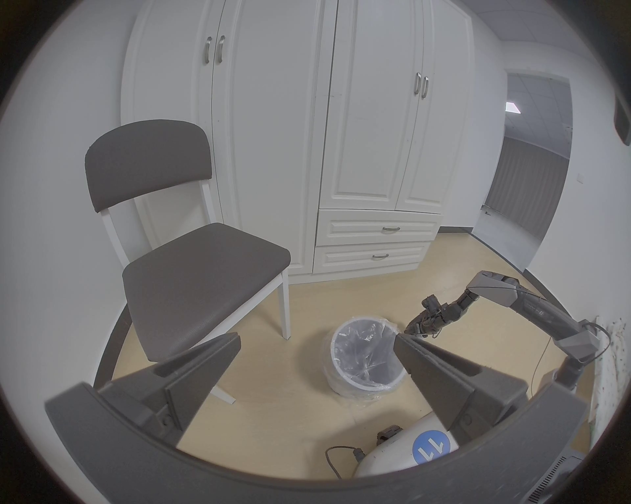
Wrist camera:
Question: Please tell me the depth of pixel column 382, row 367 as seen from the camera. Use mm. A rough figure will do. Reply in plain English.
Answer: The estimated depth of pixel column 382, row 367 from the camera is 475 mm.

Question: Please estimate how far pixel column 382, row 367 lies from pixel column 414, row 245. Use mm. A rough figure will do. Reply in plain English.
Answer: Pixel column 382, row 367 and pixel column 414, row 245 are 771 mm apart.

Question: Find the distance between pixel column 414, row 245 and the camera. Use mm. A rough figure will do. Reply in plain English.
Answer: The distance between the lens and pixel column 414, row 245 is 973 mm.

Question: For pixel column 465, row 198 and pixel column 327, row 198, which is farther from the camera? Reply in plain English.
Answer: Between pixel column 465, row 198 and pixel column 327, row 198, the one lying at greater depth is pixel column 465, row 198.

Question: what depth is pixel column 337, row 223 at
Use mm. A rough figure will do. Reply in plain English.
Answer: The camera is separated from pixel column 337, row 223 by 767 mm.

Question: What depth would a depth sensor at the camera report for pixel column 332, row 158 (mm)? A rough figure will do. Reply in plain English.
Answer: In this image, the depth of pixel column 332, row 158 is roughly 601 mm.

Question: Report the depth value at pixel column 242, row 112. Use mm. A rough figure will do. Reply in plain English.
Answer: Pixel column 242, row 112 sits 439 mm from the camera.

